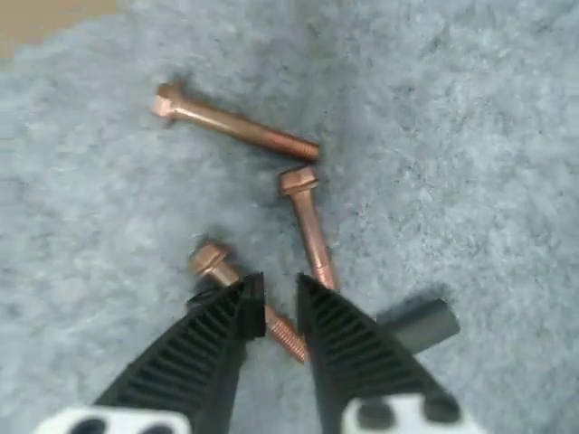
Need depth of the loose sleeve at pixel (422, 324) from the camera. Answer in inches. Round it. Depth: 7 in.
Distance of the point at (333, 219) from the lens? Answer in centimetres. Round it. Somewhere near 19 cm.
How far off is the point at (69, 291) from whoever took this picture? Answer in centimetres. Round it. 18 cm or so.
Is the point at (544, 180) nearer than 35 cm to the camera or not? Yes.
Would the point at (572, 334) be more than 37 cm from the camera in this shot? No.
